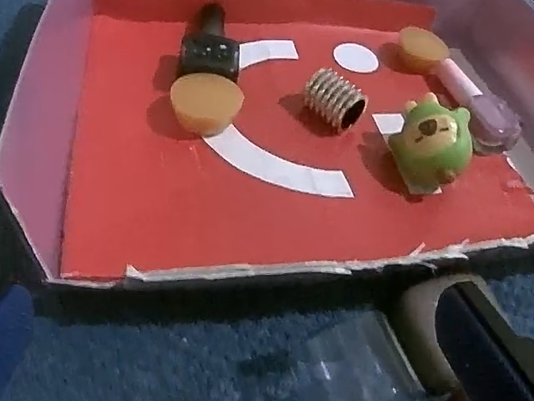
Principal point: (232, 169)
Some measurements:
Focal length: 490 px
Camera-frame coordinates of the tan disc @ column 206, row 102 (x right, y up, z forward), in inches?
[-0.5, 0.9, 9.8]
